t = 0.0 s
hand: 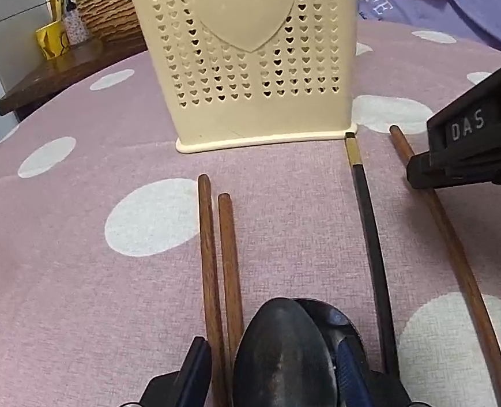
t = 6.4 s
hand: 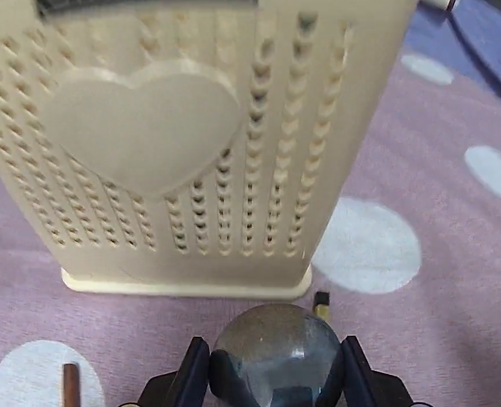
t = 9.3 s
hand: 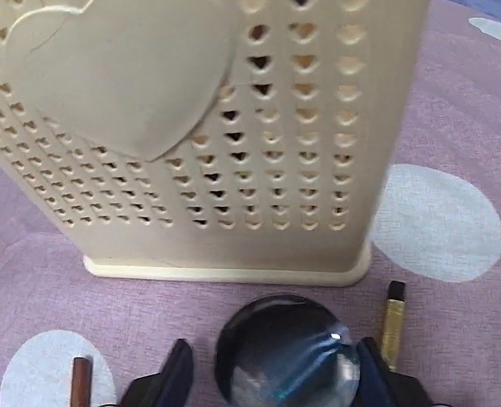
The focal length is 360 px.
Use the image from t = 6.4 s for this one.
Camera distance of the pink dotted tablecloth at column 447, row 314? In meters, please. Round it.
0.17 m
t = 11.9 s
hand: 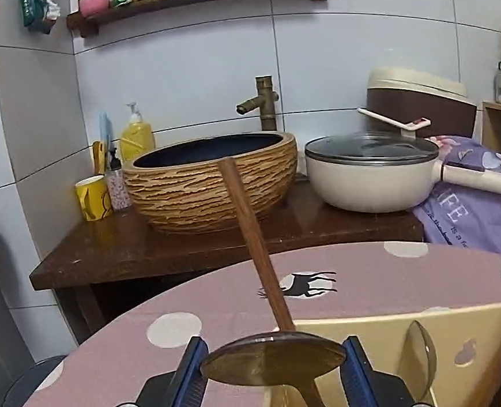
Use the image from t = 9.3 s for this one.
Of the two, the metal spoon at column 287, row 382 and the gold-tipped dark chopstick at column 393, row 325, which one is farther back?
the gold-tipped dark chopstick
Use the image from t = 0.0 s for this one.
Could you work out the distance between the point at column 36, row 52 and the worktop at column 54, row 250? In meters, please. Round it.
0.94 m
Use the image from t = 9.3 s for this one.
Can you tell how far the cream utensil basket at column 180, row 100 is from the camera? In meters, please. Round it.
0.08 m
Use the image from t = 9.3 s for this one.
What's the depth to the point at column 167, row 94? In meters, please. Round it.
0.07 m
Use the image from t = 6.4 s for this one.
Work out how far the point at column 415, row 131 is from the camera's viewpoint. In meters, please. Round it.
0.28 m
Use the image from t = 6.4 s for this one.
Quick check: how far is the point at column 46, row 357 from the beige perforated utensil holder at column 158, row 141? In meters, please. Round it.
0.13 m
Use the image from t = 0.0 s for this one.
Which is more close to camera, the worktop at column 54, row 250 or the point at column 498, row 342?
the point at column 498, row 342
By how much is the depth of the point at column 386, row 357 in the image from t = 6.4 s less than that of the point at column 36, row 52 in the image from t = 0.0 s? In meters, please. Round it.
0.68 m
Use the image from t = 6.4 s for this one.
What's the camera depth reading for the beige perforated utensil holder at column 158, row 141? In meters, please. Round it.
0.10 m
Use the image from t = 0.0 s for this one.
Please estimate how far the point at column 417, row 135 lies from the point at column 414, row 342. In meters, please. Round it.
0.16 m
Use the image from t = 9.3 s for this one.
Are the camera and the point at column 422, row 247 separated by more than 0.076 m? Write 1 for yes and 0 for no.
1
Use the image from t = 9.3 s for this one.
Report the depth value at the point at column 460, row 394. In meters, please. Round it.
0.10 m
